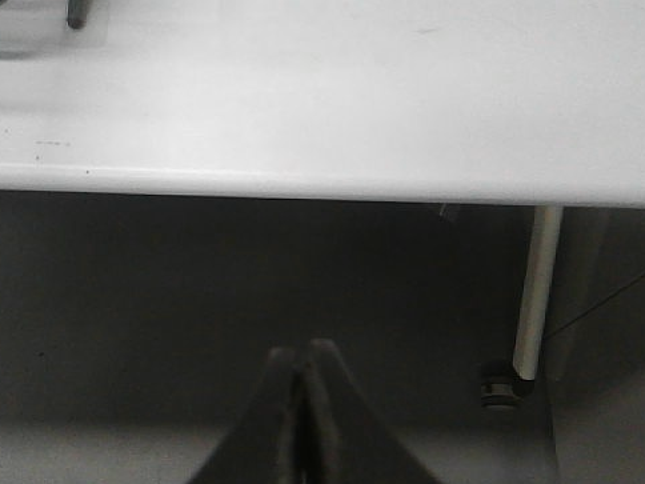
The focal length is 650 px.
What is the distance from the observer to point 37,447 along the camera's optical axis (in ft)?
3.426

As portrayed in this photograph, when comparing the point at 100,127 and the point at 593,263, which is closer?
the point at 100,127

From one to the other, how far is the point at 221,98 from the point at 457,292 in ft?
2.775

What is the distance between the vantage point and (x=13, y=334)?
1108 mm

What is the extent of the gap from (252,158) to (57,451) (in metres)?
0.829

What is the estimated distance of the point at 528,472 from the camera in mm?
1085

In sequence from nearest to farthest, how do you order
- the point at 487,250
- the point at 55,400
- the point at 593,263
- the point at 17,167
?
the point at 17,167 → the point at 593,263 → the point at 55,400 → the point at 487,250

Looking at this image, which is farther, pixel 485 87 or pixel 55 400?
pixel 55 400

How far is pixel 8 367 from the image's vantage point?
1.087 meters

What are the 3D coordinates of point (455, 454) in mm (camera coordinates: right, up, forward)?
(213, -341, 1088)

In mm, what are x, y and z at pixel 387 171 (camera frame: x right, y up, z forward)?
(41, 45, 416)

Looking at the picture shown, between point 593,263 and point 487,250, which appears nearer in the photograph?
point 593,263

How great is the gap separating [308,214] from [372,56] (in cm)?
77.6

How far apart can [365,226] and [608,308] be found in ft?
1.643

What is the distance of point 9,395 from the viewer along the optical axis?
107.1 centimetres

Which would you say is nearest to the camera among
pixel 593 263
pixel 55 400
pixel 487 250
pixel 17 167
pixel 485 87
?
pixel 17 167

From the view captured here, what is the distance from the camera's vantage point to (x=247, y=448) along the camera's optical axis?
0.080 meters

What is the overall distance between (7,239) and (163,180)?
2.935 ft

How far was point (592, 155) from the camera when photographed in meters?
0.433

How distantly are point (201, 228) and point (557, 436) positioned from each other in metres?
0.679

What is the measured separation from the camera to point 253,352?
1126mm

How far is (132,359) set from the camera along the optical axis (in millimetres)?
1106

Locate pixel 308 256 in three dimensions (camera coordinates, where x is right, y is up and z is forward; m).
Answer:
(-0.026, -0.027, 1.191)
